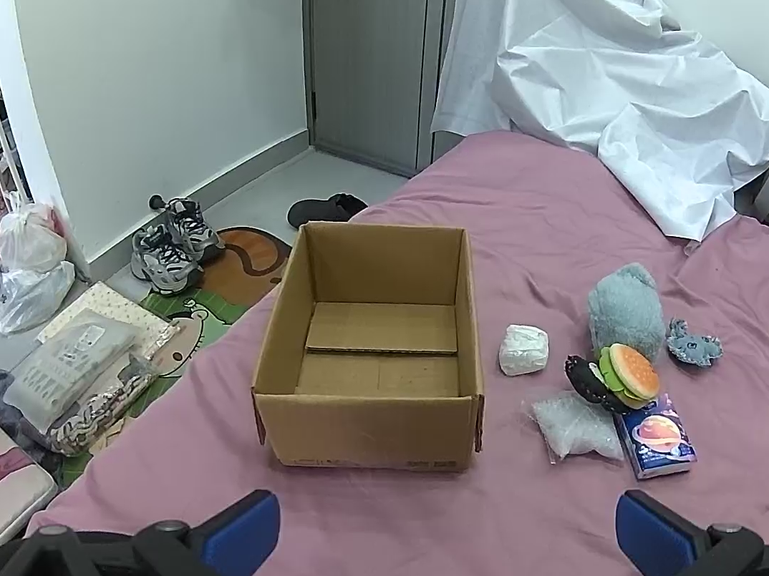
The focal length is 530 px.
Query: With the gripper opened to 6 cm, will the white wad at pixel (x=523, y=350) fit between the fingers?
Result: yes
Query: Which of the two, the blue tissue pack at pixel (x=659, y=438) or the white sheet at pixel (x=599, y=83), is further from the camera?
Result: the white sheet
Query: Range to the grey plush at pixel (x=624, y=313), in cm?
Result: 44 cm
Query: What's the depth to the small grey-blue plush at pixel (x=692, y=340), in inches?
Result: 19 in
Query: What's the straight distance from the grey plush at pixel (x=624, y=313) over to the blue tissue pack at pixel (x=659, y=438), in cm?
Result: 11 cm
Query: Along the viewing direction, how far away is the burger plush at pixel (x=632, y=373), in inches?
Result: 16 in
